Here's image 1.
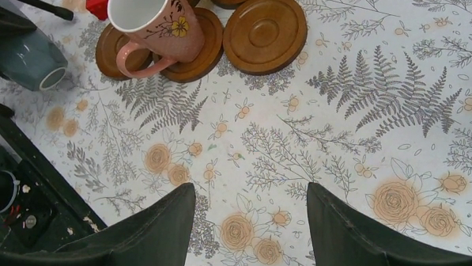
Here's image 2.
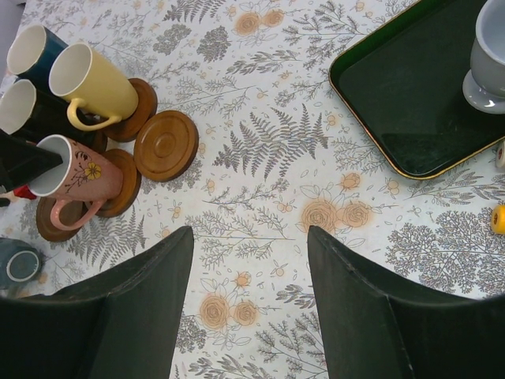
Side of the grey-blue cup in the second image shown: right.
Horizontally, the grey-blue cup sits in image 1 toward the left.
